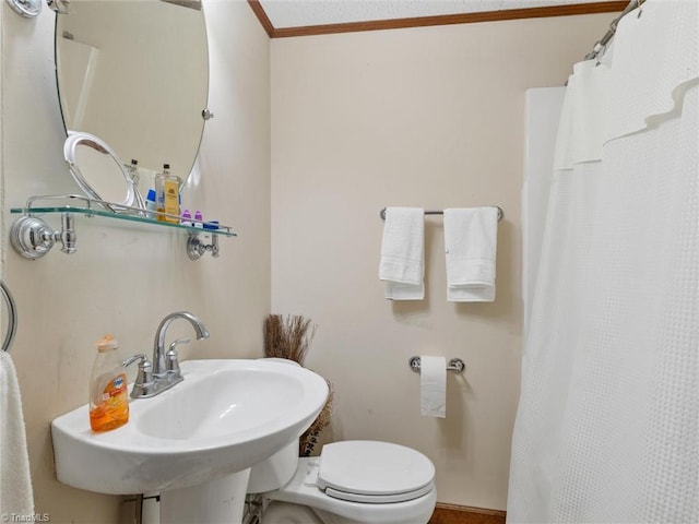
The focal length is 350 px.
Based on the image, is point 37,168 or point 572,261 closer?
point 37,168

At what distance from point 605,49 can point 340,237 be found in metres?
1.21

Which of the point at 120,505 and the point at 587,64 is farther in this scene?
the point at 587,64

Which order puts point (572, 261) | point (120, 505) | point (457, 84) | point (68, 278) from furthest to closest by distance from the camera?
point (457, 84), point (572, 261), point (120, 505), point (68, 278)

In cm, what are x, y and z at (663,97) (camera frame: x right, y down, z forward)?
(71, -37, 80)

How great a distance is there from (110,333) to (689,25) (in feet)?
4.65

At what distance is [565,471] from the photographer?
1.00m

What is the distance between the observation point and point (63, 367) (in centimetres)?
69

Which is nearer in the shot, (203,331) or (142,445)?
(142,445)

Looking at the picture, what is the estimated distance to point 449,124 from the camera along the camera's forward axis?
5.36 feet

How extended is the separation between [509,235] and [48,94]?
1615 mm

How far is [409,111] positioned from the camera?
1.66 metres

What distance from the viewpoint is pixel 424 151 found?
1.65 metres

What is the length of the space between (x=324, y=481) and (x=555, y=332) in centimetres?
95

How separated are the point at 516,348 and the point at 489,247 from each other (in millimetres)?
485

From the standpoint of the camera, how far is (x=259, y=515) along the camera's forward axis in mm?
1349

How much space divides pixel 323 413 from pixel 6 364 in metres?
1.34

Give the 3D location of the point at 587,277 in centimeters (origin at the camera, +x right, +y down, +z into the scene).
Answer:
(73, 5, 108)

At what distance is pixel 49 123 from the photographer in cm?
67

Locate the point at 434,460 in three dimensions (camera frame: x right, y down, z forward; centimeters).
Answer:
(40, 93, 166)

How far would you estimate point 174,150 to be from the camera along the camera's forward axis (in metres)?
1.01

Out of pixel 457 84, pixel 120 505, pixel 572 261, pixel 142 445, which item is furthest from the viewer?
pixel 457 84

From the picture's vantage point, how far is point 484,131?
1610 mm
